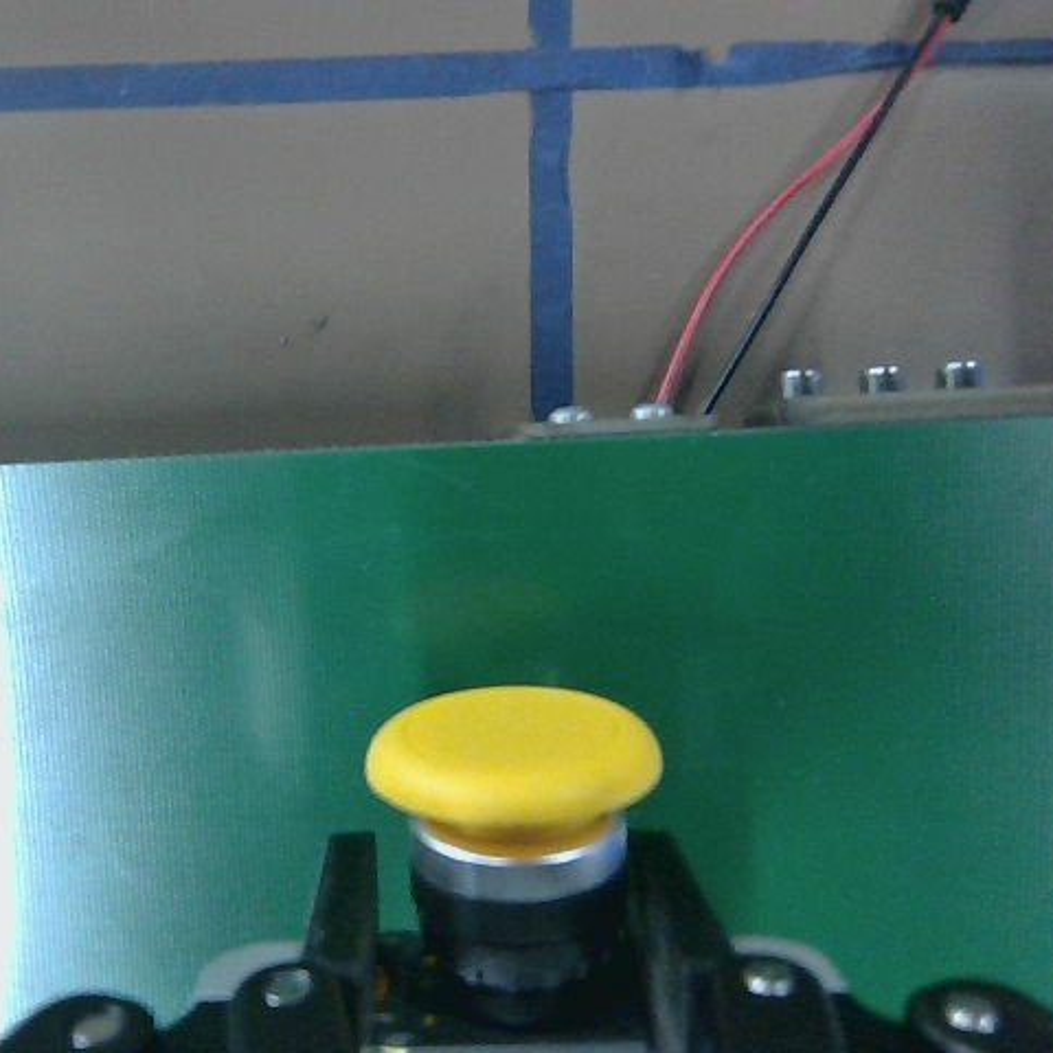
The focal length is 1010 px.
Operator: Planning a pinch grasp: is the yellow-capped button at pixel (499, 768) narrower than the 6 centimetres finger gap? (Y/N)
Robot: Y
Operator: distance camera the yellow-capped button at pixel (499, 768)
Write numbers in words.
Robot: Fourteen centimetres
